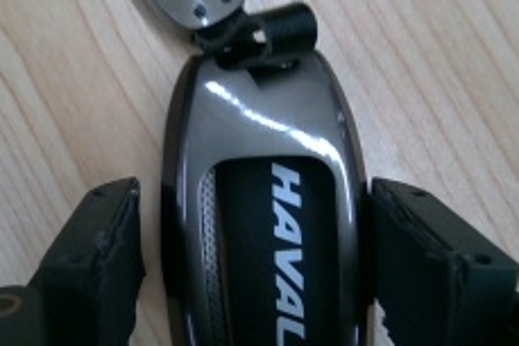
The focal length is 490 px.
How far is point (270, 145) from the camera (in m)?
0.089
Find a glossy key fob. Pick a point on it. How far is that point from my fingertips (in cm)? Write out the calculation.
Where the fingertips would meet: at (250, 225), depth ≈ 11.2 cm
Glossy key fob: at (268, 295), depth ≈ 8.5 cm
Ahead = object depth - fingertip depth = 8.5 - 11.2 = -2.7 cm
Right of the fingertips ≈ 0.1 cm
Down from the fingertips ≈ 1.0 cm
Total distance = √(ahead² + right² + down²) = √((-2.7)² + 0.1² + 1.0²) = 2.9 cm
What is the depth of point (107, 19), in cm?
11.4
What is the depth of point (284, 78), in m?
0.094
